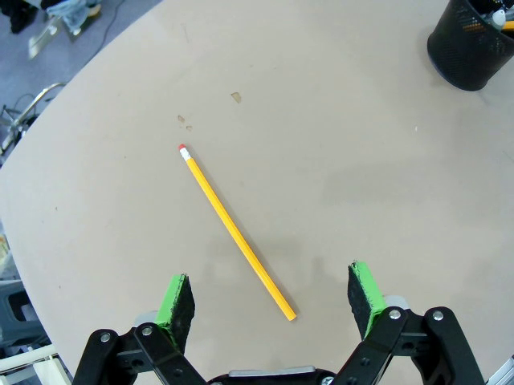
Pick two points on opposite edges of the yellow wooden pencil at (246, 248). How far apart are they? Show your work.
Actual span: about 18.5 cm
Opposite edges: (179, 146), (292, 319)
Apparent span = sqrt((292 - 179)^2 + (319 - 146)^2) = 207 px
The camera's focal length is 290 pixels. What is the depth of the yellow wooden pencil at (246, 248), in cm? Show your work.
Depth = focal length * actual span / apparent span = 290 * 18.5 / 207 = 25.9 cm
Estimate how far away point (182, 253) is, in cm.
25.7
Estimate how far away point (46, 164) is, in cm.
29.7
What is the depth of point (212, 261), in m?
0.25
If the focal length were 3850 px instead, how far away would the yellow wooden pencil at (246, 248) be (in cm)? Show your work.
Depth = focal length * actual span / apparent span = 3850 * 18.5 / 207 = 344.1 cm
